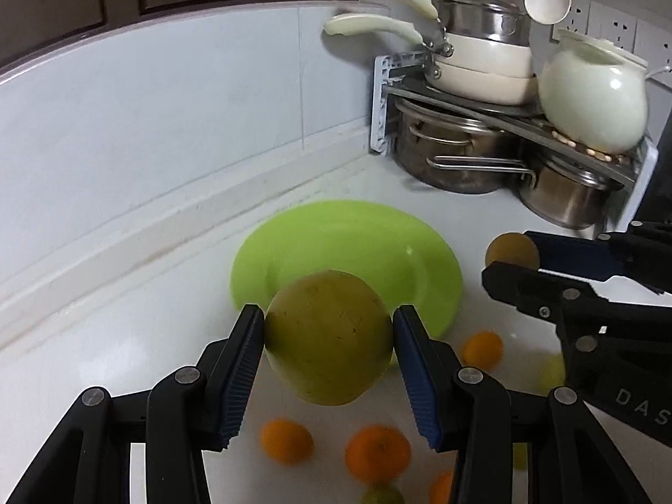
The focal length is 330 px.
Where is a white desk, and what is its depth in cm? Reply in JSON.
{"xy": [142, 348], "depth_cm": 25.7}
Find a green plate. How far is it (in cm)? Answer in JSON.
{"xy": [332, 239], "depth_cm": 37.0}
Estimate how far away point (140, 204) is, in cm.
32.6
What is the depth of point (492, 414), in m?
0.060
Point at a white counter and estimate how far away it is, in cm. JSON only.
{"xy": [115, 348], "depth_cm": 25.3}
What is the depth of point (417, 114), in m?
0.414
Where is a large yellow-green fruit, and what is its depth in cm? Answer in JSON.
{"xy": [330, 337], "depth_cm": 10.2}
